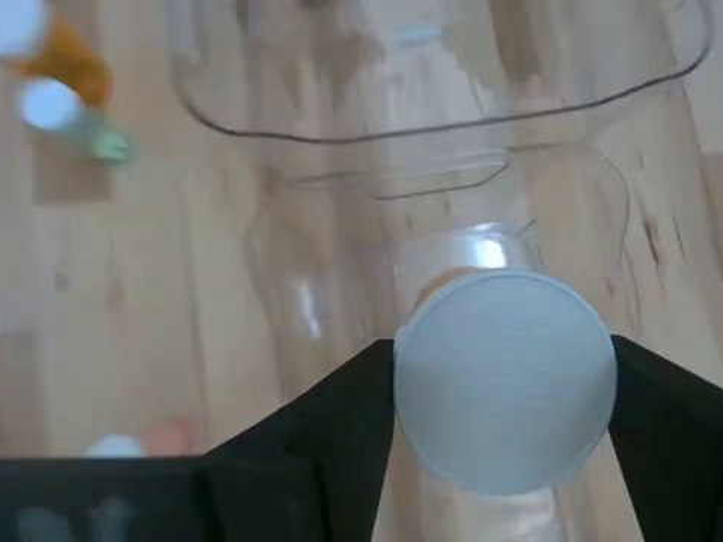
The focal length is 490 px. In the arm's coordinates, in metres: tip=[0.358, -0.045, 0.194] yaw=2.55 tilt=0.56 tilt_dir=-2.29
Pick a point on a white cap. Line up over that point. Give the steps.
White cap: pixel (503, 375)
Going straight down, the gripper lands at: (479, 356)
Offset right in the picture: about 0.001 m
Offset up in the picture: about -0.004 m
Picture right, in the arm's axes = (cos(yaw), sin(yaw)) = (cos(2.55), sin(2.55)) = (-0.830, 0.558)
Picture up, in the arm's axes = (-sin(yaw), cos(yaw)) = (-0.558, -0.830)
Move = offset right * picture right + offset up * picture up = 0.001 * (-0.830, 0.558) + (-0.004) * (-0.558, -0.830) = (0.001, 0.004) m
New position = tip + move = (0.358, -0.045) + (0.001, 0.004) = (0.359, -0.041) m
Length of the move = sqrt(0.001^2 + 0.004^2) = 0.004 m
Lined up already (within 0.02 m)? 0.004 < 0.02, so yes
